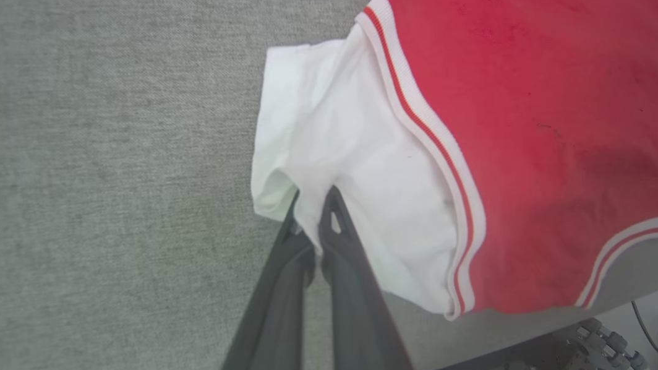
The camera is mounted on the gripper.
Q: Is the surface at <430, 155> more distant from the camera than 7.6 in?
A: nope
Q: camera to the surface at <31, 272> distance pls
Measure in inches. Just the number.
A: 5
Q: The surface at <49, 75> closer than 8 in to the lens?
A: yep
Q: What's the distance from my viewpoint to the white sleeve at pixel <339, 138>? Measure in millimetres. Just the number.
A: 131
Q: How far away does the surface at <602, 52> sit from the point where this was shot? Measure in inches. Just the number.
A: 7
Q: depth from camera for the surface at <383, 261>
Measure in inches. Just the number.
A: 5
